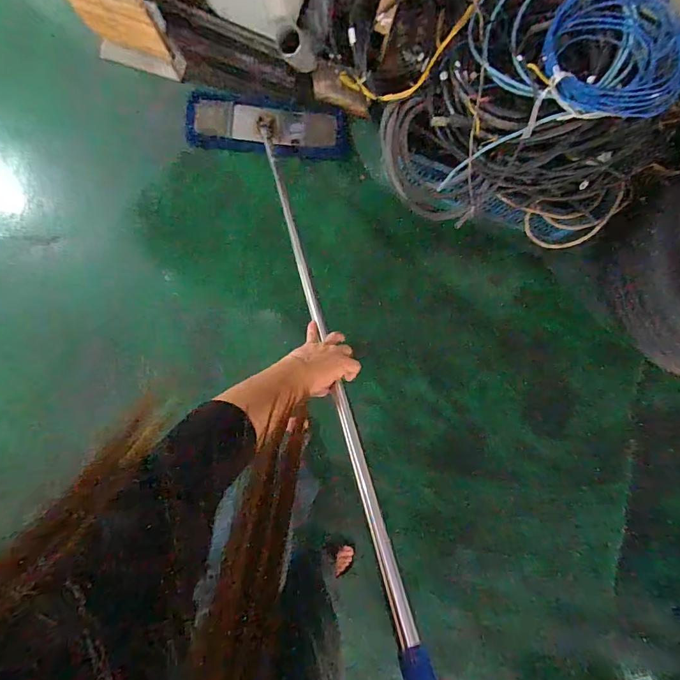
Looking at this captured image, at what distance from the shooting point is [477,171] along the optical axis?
904 mm

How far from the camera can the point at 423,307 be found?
45.68 inches

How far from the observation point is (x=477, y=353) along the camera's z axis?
1117mm

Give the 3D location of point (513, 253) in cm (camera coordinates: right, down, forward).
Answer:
(49.1, -24.5, 108.0)

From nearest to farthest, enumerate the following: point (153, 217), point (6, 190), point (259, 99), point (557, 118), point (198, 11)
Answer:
point (557, 118)
point (198, 11)
point (259, 99)
point (153, 217)
point (6, 190)

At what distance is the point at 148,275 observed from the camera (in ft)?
4.191

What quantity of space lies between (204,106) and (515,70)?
0.854 m

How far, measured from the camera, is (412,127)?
0.964 meters

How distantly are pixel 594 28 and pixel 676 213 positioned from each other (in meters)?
0.508

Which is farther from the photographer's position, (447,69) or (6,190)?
(6,190)

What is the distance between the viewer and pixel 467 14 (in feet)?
2.809

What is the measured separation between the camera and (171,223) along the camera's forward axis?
125.8 cm

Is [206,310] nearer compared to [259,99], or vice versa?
[259,99]

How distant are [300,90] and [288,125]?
0.319 ft

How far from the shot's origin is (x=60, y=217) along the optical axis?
120.8 centimetres

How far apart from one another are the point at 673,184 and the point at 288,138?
41.75 inches

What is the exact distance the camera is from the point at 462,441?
1075mm

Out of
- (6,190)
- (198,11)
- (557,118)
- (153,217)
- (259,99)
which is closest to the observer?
(557,118)

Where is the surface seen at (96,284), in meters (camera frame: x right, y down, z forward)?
(-0.754, -0.178, 1.272)

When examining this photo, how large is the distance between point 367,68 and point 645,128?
0.630 meters

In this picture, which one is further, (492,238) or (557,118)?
(492,238)

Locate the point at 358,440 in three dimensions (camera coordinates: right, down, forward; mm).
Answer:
(23, 120, 487)

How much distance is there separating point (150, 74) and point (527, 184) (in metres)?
1.094
